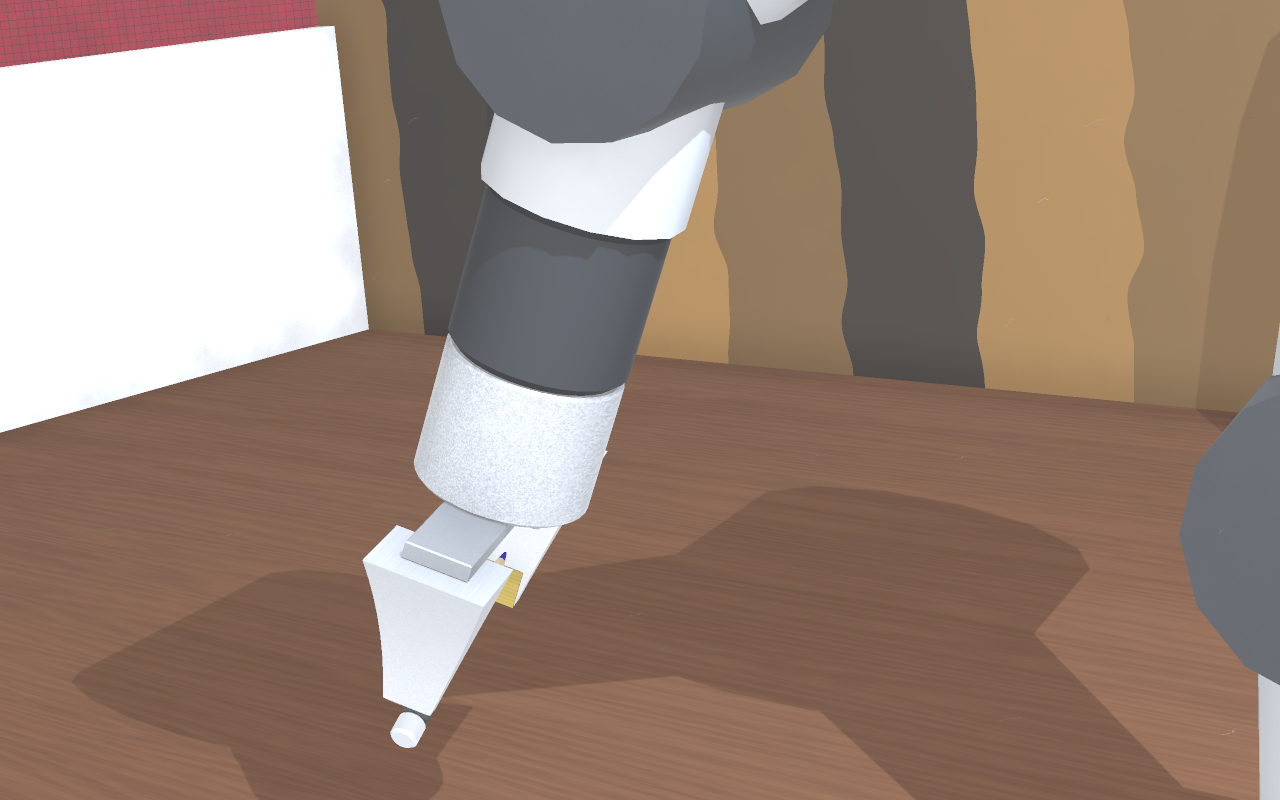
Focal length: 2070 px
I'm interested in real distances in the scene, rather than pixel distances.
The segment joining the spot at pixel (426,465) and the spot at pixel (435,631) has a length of 5.6 cm.
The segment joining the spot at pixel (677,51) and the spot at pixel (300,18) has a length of 195.5 cm.
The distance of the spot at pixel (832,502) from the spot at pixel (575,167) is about 57.1 cm.
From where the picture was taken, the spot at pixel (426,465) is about 66.0 cm away.
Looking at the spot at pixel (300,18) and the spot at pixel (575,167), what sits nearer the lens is the spot at pixel (575,167).
